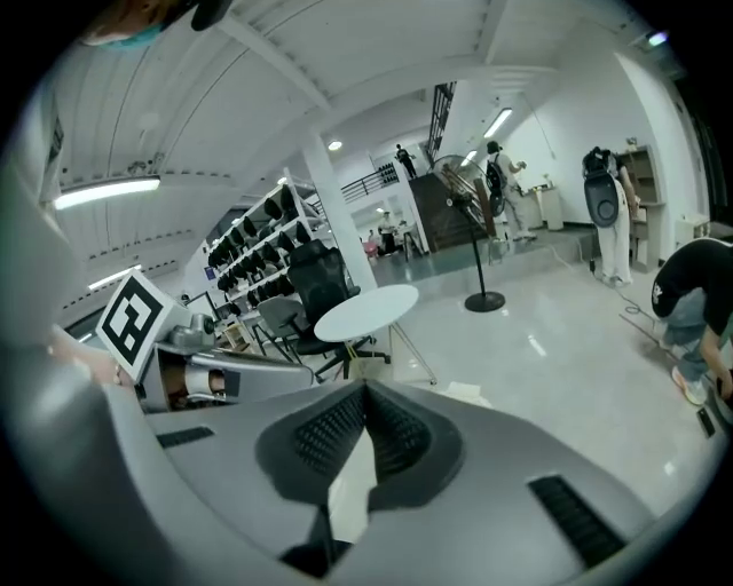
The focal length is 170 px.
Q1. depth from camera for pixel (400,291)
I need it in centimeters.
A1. 81.8 centimeters, roughly.

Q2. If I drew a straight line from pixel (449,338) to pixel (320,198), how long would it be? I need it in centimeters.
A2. roughly 206.8 centimeters

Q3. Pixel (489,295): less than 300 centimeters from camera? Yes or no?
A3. yes

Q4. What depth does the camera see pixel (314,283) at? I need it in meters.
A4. Roughly 1.452 meters from the viewpoint.

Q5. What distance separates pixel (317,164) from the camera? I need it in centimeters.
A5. Depth: 179.1 centimeters.

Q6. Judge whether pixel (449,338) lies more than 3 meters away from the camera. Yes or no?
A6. no

